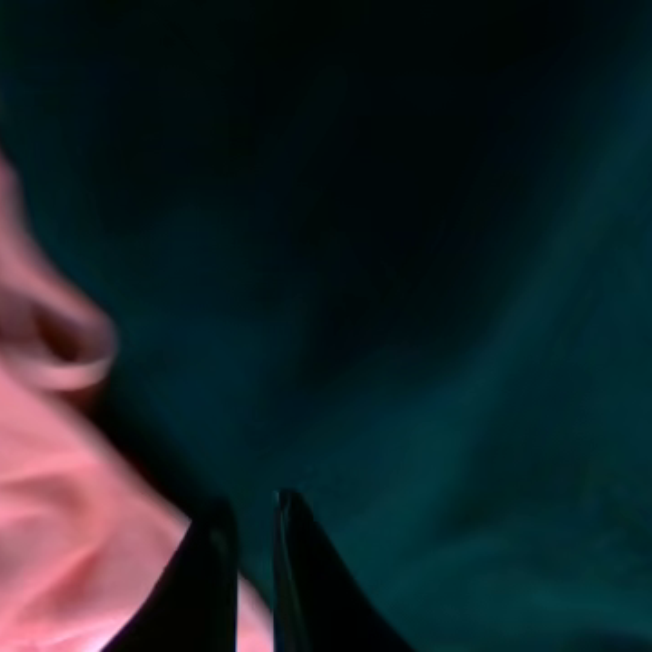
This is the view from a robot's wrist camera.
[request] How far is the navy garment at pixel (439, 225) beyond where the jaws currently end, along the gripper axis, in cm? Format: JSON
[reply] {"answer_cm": 2.8}
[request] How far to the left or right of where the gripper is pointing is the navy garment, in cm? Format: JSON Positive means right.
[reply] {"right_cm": 3.3}
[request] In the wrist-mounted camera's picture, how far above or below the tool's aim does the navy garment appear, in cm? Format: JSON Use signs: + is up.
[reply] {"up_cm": 4.4}
